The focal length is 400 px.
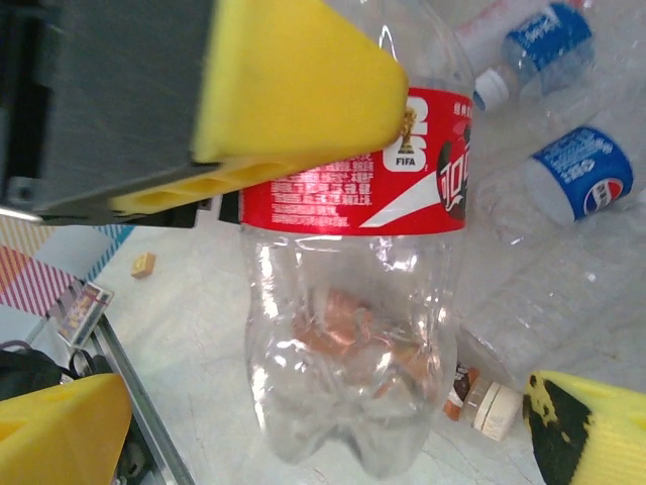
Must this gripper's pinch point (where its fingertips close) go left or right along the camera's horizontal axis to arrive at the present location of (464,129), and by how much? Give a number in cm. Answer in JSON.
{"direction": "right", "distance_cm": 3.3}

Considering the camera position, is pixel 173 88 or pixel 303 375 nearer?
pixel 173 88

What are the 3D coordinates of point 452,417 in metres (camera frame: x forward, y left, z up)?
(0.250, -0.085, -0.110)

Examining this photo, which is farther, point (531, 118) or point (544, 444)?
point (531, 118)

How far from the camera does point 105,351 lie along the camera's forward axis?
53.0cm

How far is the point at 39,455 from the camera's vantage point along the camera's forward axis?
6.6 centimetres

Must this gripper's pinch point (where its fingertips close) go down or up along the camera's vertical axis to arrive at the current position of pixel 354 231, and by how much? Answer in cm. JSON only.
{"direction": "up", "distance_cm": 3.8}

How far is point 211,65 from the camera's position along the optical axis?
0.062 meters

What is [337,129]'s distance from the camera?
0.070 meters

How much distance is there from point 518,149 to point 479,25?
0.122m

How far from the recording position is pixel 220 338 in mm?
428

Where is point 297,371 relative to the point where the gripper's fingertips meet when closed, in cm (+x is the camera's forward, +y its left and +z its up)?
(0.8, 0.7, 0.3)

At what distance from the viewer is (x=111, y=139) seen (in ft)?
0.218

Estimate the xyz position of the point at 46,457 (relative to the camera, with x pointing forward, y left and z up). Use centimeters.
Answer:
(6.8, 4.7, -3.7)

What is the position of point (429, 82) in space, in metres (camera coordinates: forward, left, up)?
(0.084, -0.024, 0.034)

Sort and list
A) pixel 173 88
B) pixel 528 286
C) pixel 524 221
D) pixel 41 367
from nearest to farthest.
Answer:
pixel 173 88 → pixel 528 286 → pixel 524 221 → pixel 41 367

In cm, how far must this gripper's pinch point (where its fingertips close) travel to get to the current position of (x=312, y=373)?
0.8

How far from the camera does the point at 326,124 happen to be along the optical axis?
0.228 ft

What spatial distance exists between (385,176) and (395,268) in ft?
0.072

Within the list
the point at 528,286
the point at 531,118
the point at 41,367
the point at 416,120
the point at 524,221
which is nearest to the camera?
the point at 416,120

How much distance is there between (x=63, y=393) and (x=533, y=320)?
0.233 metres

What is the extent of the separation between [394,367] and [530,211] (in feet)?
0.696

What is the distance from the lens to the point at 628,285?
0.256 meters

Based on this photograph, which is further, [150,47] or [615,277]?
[615,277]

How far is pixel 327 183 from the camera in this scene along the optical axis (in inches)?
3.32

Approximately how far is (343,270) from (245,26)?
53mm
